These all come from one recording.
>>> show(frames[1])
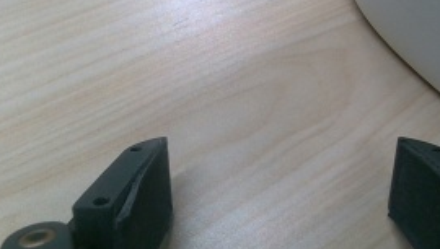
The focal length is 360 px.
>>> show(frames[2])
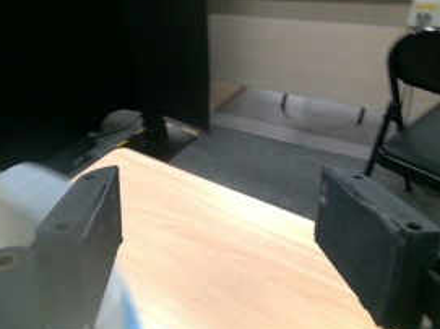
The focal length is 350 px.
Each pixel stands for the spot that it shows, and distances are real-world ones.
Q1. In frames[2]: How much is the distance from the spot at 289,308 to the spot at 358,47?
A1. 135.4 cm

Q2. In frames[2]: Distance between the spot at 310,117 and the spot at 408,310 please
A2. 210.5 cm

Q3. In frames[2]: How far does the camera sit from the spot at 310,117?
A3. 210.6 cm

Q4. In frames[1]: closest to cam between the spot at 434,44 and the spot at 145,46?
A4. the spot at 434,44

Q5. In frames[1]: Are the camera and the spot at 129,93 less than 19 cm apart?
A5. yes

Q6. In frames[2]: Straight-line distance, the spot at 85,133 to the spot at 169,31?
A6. 71.5 cm

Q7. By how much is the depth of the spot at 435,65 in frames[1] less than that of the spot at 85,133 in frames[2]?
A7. 166.4 cm

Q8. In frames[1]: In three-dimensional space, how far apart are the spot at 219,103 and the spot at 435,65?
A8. 8.5 cm

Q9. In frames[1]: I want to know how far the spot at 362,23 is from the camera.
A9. 15.8 cm

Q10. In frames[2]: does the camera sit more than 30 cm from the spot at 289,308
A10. yes

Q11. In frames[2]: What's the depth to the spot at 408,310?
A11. 7.9 cm

